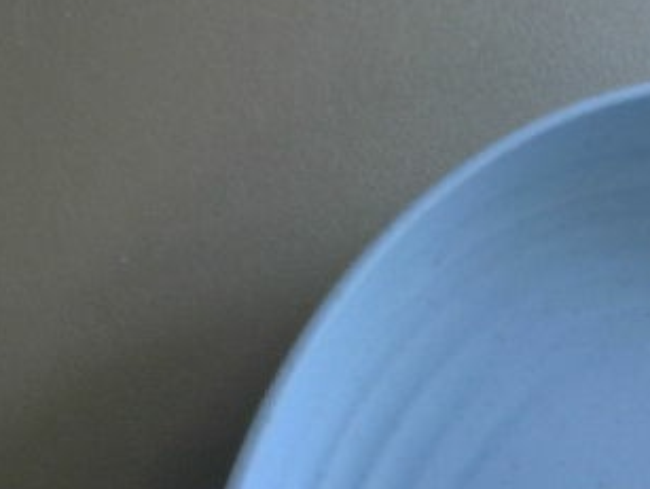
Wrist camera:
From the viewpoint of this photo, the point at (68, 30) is 0.174 metres away.
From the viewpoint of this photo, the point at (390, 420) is 0.175 metres away.
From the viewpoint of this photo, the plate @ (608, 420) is 0.198 metres away.
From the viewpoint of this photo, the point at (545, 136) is 0.171 metres away.
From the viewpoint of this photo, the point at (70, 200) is 0.170 metres away.
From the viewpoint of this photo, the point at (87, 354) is 0.167 metres away.
